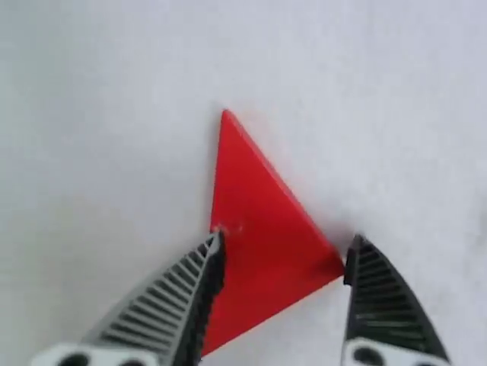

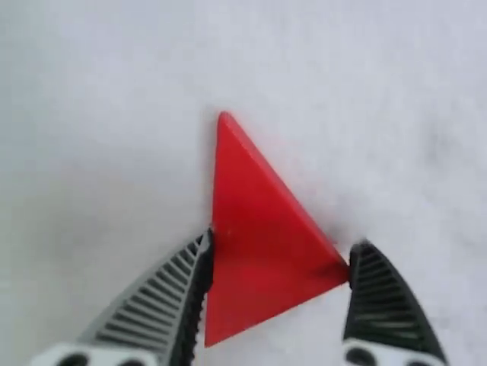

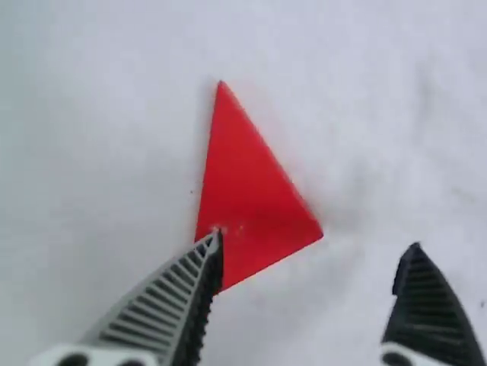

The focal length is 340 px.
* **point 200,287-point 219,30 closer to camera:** Point 200,287.
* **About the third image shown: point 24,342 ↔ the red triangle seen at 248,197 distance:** 14.1 cm.
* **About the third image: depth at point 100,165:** 13.9 cm.
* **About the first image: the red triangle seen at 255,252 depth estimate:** 12.4 cm.
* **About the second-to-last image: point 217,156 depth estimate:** 11.0 cm.
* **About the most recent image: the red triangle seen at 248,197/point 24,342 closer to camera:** The red triangle seen at 248,197.
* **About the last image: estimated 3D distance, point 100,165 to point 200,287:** 7.1 cm.
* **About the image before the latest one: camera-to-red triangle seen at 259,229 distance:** 11.8 cm.
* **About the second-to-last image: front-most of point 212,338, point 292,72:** Point 292,72.
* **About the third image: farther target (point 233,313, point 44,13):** Point 233,313.
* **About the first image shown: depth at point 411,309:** 8.9 cm.
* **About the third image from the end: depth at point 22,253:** 13.3 cm.
